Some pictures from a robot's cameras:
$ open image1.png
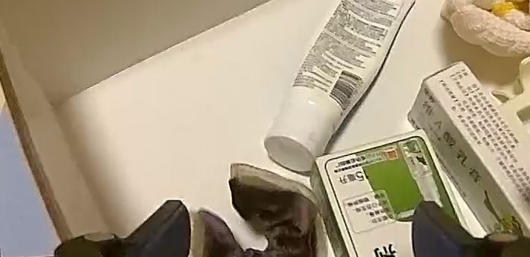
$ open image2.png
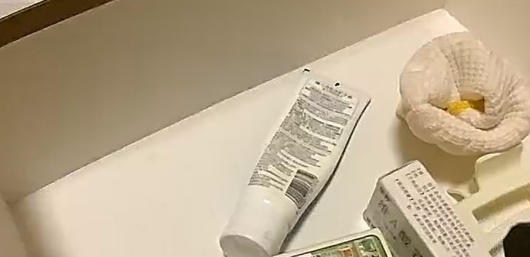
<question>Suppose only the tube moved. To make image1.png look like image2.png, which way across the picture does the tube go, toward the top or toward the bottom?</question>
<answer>toward the bottom</answer>
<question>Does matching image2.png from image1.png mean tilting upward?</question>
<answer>yes</answer>
